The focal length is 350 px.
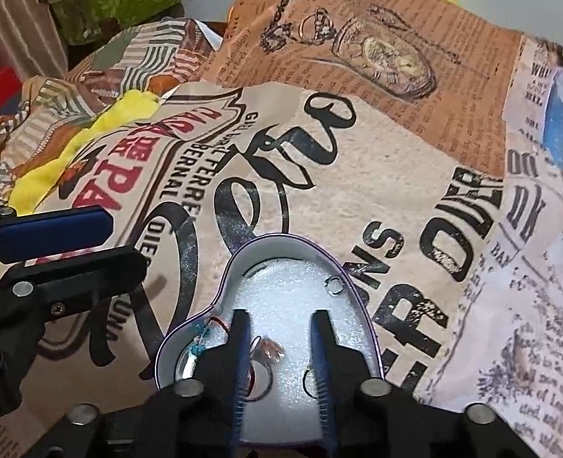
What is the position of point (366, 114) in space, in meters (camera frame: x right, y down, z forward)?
(0.069, -0.093, 0.268)

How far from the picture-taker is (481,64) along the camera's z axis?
394mm

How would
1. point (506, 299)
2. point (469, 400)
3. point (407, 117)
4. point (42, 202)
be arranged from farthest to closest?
point (407, 117), point (42, 202), point (506, 299), point (469, 400)

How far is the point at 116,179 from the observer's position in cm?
22.6

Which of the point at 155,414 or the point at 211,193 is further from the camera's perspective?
the point at 211,193

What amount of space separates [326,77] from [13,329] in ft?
1.020

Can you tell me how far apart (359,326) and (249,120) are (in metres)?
0.221

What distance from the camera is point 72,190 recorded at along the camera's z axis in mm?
225

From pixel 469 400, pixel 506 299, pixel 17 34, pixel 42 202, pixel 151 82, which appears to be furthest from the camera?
pixel 17 34

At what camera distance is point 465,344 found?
16.7 centimetres

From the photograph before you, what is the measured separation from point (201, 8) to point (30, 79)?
978mm

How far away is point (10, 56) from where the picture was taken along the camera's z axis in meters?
1.110

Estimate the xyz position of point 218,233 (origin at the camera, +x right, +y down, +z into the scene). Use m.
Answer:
(-0.037, 0.002, 0.204)

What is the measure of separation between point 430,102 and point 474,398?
29.6cm

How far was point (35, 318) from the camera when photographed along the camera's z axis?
8.2cm

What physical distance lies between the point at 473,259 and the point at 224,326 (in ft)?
0.494

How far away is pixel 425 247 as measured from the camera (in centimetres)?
18.6

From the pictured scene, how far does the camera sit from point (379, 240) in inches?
7.45

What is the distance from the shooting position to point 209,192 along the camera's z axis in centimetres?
21.1

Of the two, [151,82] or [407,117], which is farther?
[151,82]

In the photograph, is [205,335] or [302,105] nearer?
[205,335]

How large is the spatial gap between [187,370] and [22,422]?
11.0 centimetres

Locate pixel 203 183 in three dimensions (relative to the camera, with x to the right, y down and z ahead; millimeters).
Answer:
(-48, -28, 213)
